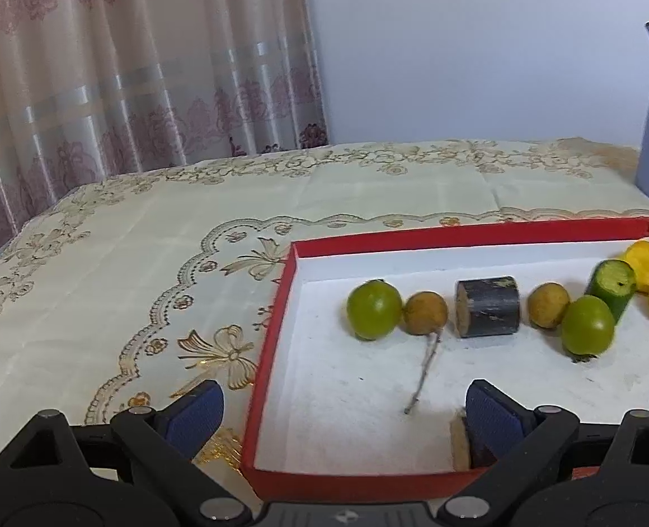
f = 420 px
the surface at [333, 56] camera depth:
118.8 centimeters
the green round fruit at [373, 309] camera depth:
24.1 centimeters
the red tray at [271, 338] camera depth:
23.0 centimeters
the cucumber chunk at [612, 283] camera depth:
21.8 centimeters
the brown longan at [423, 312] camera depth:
23.9 centimeters
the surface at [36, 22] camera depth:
59.4 centimeters
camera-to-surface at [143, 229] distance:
45.7 centimeters
